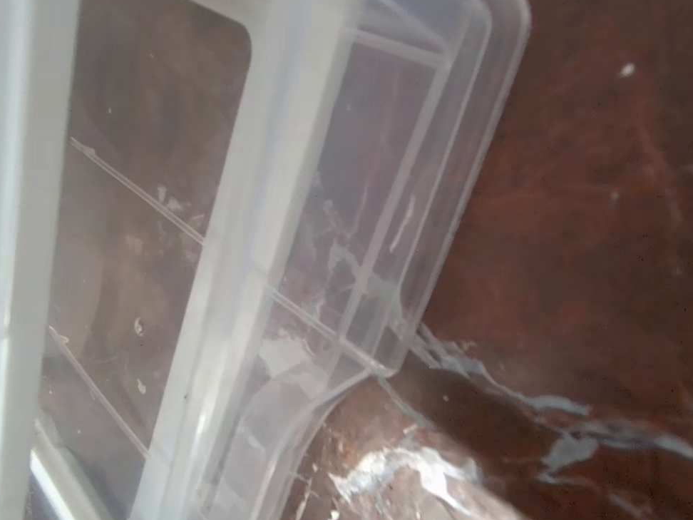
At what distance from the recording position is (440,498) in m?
0.12

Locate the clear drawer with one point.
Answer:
[458,112]

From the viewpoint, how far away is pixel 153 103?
0.16m

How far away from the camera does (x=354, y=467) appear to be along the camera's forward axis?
0.422ft

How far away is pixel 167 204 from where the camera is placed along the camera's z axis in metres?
0.16

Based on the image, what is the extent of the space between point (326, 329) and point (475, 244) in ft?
0.15

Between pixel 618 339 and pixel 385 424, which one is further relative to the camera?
pixel 385 424

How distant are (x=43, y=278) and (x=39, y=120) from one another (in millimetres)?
25

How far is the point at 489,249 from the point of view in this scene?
0.11 metres

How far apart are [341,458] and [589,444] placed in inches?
2.43

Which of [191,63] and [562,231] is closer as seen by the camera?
[562,231]

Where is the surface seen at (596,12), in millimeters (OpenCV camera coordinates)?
(44, -40, 94)

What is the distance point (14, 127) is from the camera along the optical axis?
0.223ft

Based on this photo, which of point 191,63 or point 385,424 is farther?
point 191,63

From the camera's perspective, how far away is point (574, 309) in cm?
9.8

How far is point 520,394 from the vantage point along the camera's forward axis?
0.10 m

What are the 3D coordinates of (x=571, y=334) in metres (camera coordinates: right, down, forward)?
(0.043, 0.014, 0.099)

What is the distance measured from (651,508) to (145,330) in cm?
15.8
